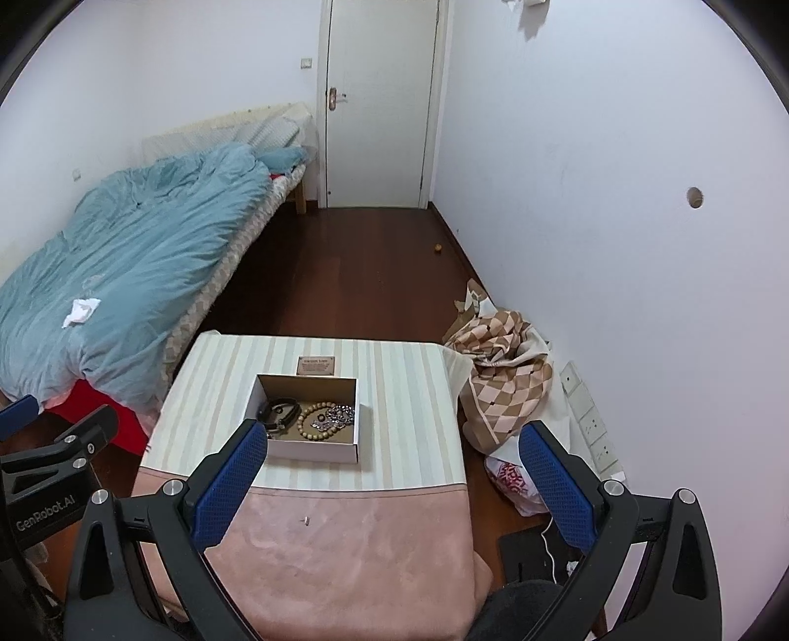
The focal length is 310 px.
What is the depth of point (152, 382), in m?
0.492
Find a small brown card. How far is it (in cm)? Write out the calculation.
Position in the image: (316, 365)
Endpoints: (297, 365), (335, 365)
Span in the image = 335 - 297 = 38 px
Real span ≈ 7.6 cm
Depth = focal length · real span / span in the image = 310 · 7.6 / 38 = 62.0 cm
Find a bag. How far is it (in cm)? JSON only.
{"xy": [513, 486], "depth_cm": 68.9}
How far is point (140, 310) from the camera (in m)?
0.484
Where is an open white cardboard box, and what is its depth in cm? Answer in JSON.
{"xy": [316, 450], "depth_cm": 41.2}
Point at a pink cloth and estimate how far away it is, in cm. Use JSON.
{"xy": [345, 552], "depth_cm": 34.0}
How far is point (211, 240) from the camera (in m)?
0.782
